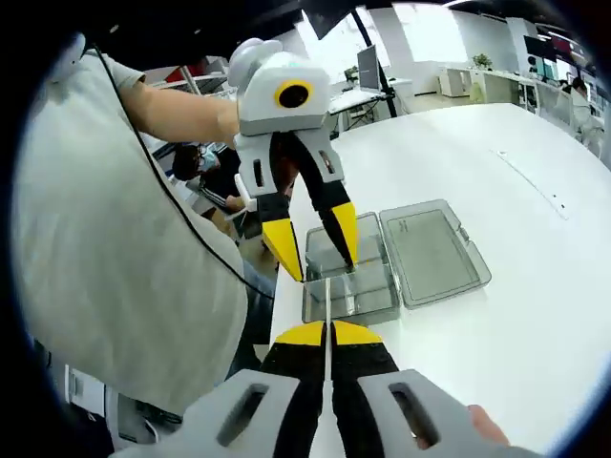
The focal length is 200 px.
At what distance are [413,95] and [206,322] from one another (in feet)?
16.747

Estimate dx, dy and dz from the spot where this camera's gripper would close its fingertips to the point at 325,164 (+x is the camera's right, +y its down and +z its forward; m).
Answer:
(-0.008, -0.114, 0.041)

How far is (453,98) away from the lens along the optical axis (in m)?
2.823

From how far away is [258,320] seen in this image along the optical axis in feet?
1.273

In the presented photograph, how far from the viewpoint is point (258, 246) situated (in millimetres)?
1703

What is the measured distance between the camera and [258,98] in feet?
0.389

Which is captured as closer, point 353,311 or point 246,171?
point 246,171

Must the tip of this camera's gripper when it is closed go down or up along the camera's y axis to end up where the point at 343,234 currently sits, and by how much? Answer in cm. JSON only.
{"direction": "up", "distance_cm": 5.3}

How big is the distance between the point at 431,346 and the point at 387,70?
193.71 inches

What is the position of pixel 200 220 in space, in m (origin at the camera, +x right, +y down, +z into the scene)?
(-0.190, -0.017, 0.276)

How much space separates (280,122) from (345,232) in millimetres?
106

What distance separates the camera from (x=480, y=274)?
18.7 cm

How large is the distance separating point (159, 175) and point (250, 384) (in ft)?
0.846

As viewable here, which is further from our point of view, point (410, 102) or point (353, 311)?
point (410, 102)

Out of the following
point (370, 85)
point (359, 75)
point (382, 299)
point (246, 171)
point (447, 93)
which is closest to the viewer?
point (246, 171)

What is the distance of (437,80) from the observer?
3014mm

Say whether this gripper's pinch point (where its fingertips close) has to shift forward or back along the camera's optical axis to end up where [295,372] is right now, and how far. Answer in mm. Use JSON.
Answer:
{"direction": "back", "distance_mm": 69}

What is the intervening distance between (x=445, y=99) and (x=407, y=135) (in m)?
4.058

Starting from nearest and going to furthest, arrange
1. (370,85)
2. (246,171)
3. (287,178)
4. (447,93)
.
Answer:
(246,171) < (287,178) < (370,85) < (447,93)

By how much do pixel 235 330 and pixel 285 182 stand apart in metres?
0.218

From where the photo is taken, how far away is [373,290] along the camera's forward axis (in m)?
0.265

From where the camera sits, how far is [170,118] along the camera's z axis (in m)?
0.194

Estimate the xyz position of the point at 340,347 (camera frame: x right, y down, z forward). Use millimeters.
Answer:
(9, 51, 78)

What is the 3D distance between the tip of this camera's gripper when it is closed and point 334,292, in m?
0.146

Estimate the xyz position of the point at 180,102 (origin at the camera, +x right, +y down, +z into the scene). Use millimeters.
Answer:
(-202, -186, 191)

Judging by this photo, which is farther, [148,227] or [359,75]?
[359,75]

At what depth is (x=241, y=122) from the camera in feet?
0.447
